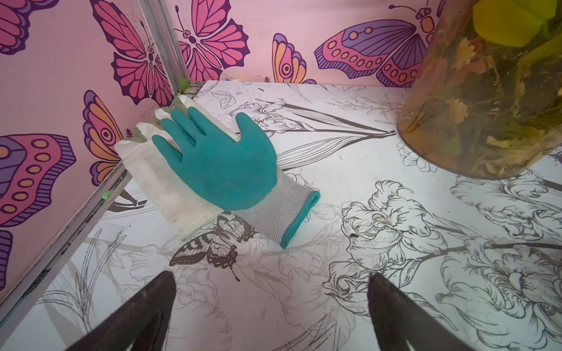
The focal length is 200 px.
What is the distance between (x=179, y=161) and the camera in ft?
0.742

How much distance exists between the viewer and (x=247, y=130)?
252 millimetres

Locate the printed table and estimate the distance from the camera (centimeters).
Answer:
[334, 152], 26.0 centimeters

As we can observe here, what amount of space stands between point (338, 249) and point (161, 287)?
5.75 inches

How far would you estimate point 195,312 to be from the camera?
153mm

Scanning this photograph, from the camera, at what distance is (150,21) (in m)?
0.352

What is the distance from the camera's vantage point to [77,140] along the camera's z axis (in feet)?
0.862

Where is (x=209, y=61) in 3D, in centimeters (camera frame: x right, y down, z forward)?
(-13.1, -22.0, 41.7)

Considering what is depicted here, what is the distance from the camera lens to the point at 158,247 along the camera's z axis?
0.188 metres

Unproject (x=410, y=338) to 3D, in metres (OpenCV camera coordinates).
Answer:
(0.047, 0.053, 0.067)

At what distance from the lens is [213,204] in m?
0.204

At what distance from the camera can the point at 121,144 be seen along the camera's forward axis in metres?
0.310

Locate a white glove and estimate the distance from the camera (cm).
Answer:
(158, 182), 22.5 cm

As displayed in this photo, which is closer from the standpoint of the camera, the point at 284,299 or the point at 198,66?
the point at 284,299

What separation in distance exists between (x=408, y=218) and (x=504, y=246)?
0.076 meters

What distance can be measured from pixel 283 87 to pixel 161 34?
24.7 centimetres

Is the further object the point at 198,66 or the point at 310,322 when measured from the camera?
the point at 198,66

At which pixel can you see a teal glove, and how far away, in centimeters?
[219,164], 22.4 centimeters

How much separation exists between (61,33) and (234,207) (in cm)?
28.9
